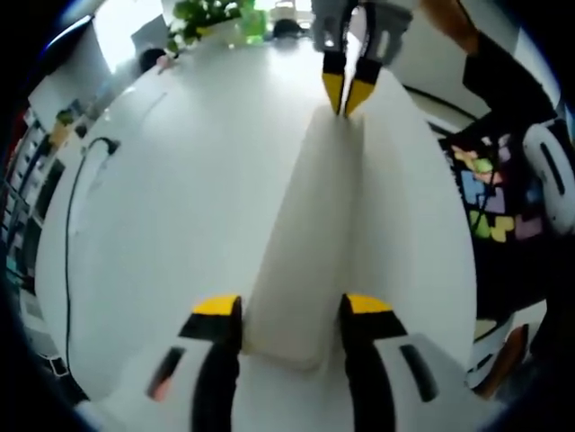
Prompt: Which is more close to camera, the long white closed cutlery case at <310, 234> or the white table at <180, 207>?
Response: long white closed cutlery case

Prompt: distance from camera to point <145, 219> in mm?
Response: 167

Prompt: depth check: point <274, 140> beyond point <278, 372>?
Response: yes

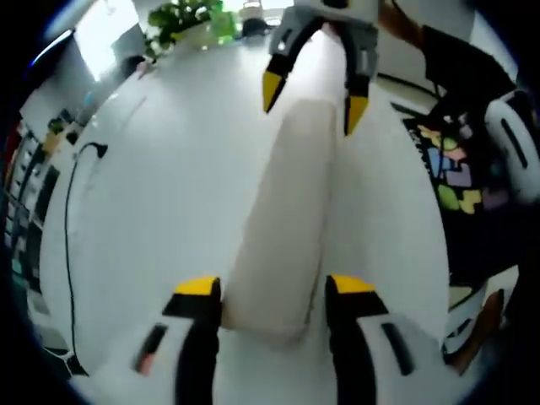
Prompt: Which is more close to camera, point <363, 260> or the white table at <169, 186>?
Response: point <363, 260>

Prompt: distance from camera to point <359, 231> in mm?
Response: 147

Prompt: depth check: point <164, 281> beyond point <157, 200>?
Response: no

